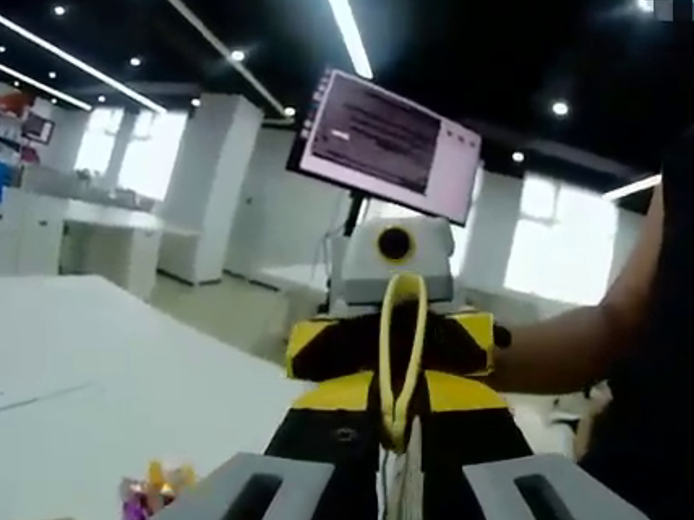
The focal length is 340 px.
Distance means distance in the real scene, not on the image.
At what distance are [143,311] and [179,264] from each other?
11.324ft

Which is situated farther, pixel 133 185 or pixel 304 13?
pixel 133 185

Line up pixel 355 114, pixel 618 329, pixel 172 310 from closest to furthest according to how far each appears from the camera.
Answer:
pixel 618 329, pixel 355 114, pixel 172 310

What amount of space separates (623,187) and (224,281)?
581.4 cm

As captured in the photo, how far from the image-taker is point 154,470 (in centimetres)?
36.2

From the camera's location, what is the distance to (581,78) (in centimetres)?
207.8

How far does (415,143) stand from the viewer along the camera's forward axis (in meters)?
0.99

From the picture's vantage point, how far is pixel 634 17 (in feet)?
3.86

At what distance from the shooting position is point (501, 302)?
416.1 cm

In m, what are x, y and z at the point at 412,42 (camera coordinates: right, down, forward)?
(0.511, -1.843, 2.454)

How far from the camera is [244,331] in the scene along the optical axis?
10.427 feet

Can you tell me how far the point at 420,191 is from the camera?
1.01 m

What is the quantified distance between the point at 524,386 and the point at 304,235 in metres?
4.62

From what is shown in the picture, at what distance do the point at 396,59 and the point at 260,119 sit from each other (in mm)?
2466

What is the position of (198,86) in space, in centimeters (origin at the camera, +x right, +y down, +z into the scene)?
(-222.9, -239.3, 414.7)

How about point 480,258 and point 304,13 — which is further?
point 480,258

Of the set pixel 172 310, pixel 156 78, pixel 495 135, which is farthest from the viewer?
pixel 156 78

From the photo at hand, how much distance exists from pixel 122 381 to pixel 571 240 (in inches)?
195.19

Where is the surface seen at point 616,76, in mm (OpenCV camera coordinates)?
(2168, -1470, 1837)

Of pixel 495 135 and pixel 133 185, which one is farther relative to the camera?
pixel 133 185

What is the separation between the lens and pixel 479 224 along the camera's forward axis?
4320mm

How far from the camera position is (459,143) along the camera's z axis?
103.4 cm

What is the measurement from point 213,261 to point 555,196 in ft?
15.70
